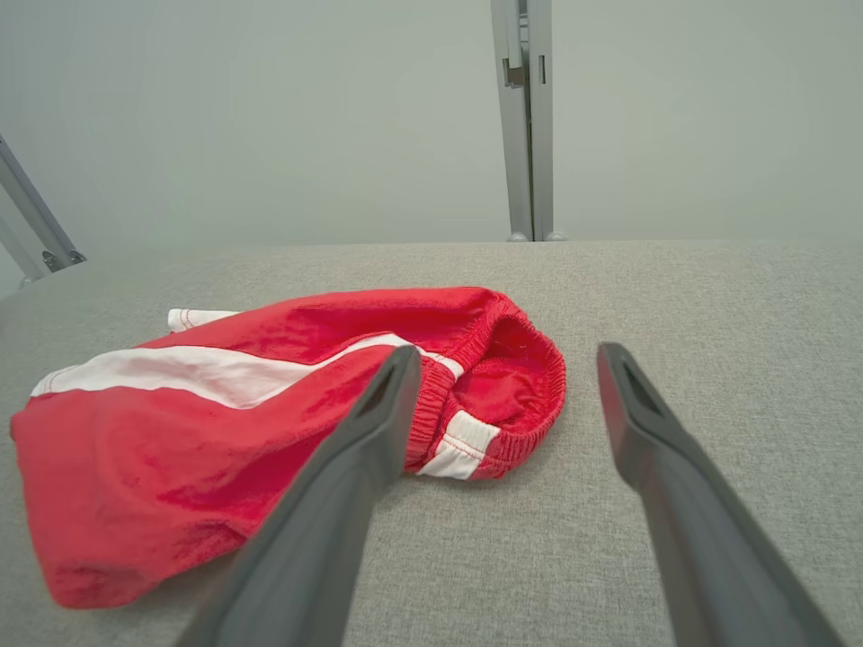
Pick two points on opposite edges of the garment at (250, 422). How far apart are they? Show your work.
True span ≈ 26.9 cm
Edge pixels: (25, 498), (533, 327)
Span in the image = √((533 - 25)² + (498 - 327)²) = 536 px
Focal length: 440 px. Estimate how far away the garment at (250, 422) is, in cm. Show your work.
Depth = focal length · true span / span in the image = 440 · 26.9 / 536 = 22.1 cm
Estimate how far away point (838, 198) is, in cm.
64.0
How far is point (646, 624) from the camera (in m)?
0.174
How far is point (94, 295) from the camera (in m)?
0.451
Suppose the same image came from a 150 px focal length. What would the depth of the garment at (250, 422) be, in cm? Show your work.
Depth = focal length · true span / span in the image = 150 · 26.9 / 536 = 7.5 cm
